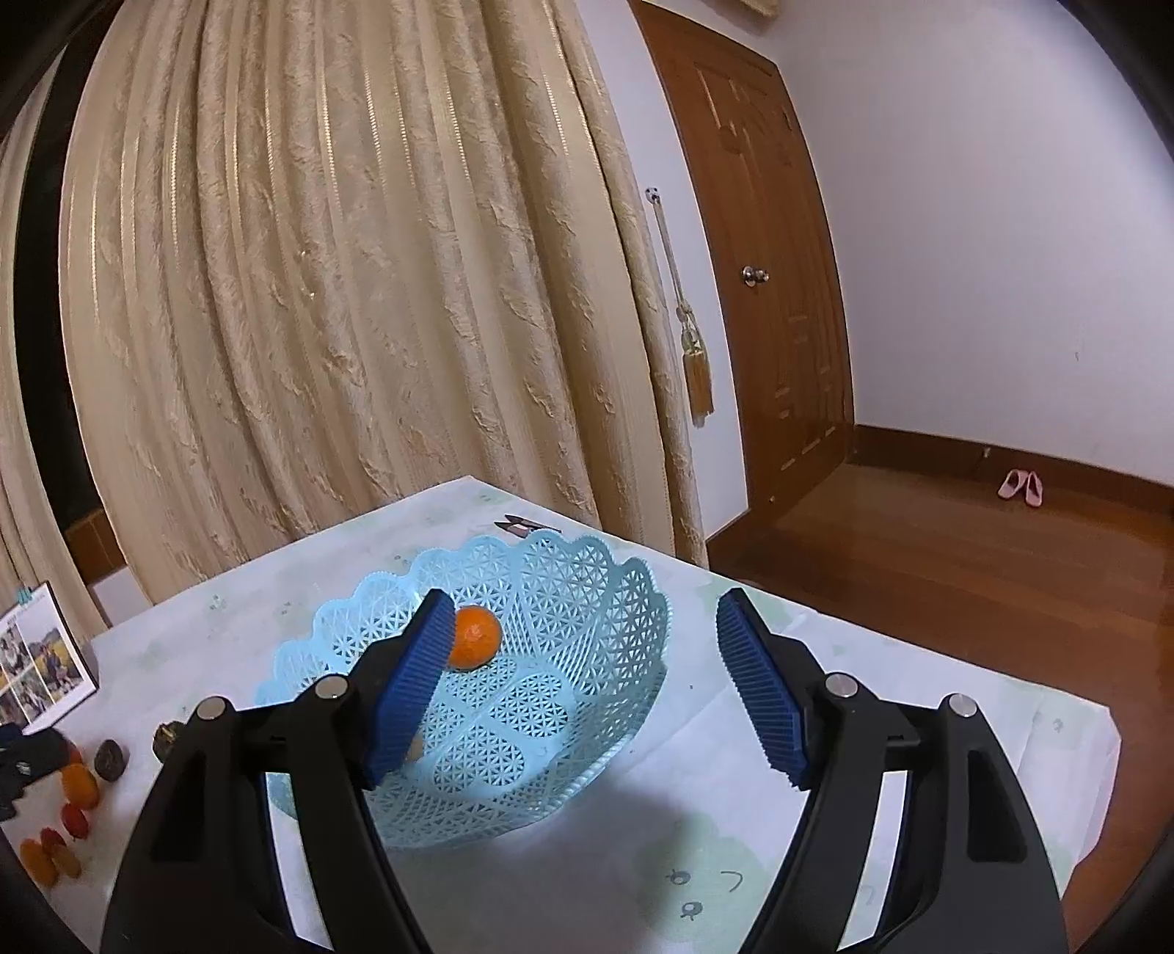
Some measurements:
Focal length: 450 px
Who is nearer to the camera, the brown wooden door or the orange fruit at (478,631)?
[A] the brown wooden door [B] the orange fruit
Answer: B
